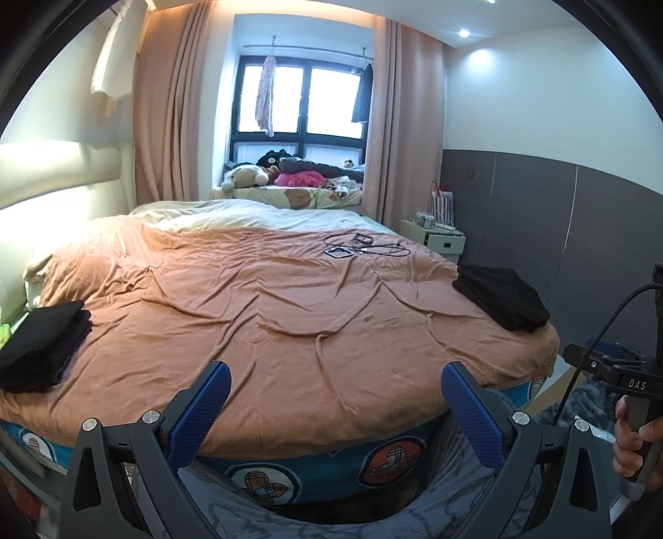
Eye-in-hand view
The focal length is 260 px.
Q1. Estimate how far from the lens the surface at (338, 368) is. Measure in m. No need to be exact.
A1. 0.43

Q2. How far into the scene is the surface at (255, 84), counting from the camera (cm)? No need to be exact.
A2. 175

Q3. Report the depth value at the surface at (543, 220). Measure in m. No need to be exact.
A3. 1.16

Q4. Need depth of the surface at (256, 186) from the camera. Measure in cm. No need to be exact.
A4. 174

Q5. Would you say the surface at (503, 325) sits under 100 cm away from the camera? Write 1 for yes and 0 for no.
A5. 1

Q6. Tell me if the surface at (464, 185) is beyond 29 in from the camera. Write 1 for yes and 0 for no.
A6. 1

